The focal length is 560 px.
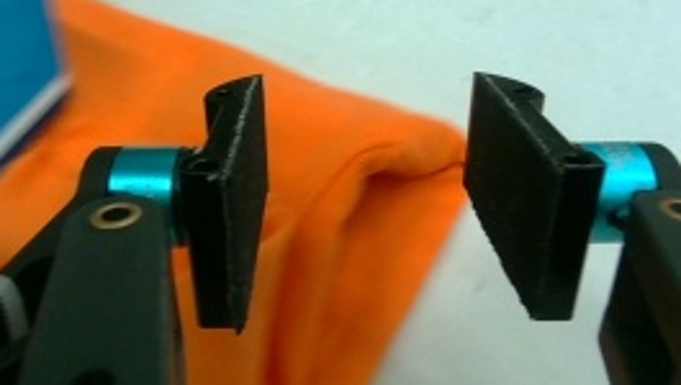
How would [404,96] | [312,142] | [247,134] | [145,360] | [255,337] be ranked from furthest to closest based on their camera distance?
[404,96], [312,142], [255,337], [247,134], [145,360]

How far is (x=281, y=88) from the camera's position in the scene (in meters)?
0.200

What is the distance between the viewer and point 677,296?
0.063 meters

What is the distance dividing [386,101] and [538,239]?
132 mm

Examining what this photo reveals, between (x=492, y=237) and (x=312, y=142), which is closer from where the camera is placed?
(x=492, y=237)

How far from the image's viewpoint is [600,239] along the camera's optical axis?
8.7 centimetres

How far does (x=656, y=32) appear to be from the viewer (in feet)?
0.726

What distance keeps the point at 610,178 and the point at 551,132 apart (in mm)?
11

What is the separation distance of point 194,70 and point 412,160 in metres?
0.094

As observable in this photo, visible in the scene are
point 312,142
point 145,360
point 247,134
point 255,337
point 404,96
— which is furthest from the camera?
point 404,96

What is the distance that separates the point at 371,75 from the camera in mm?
222

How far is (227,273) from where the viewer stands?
0.087 meters

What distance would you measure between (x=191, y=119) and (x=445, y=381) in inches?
4.83

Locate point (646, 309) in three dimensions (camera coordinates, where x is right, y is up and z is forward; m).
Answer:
(0.039, -0.015, 0.074)

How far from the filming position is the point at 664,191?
7.9cm

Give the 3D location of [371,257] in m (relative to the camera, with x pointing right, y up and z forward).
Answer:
(0.009, -0.019, 0.169)

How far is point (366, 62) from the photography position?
0.742 ft

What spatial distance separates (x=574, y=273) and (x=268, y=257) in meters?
0.090

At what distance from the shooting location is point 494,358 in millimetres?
151

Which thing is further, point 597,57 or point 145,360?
point 597,57

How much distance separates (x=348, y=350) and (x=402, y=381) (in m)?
0.016

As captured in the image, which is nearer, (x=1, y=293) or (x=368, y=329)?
(x=1, y=293)

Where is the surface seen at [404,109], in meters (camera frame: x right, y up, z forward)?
(0.024, 0.031, 0.208)
